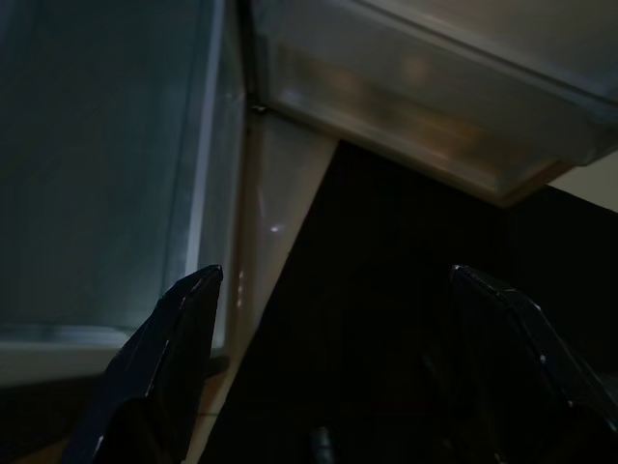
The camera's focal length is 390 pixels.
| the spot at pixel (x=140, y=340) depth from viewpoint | 0.073 m. |
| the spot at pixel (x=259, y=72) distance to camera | 0.646 m. |
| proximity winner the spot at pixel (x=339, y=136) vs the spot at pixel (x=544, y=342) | The spot at pixel (x=544, y=342). |
